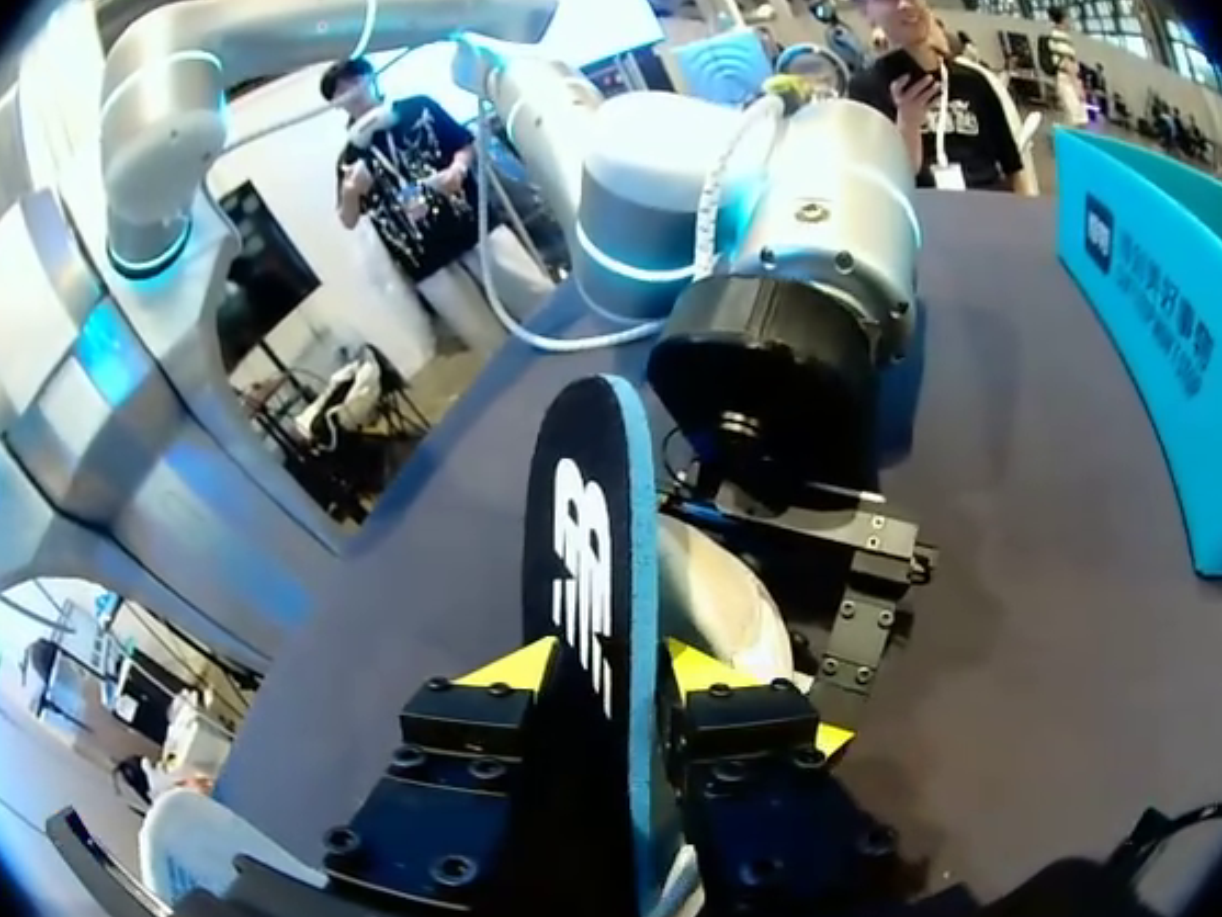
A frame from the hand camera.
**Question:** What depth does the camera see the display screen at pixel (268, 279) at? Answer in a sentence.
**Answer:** The display screen at pixel (268, 279) appears at a camera distance of 181.0 cm.

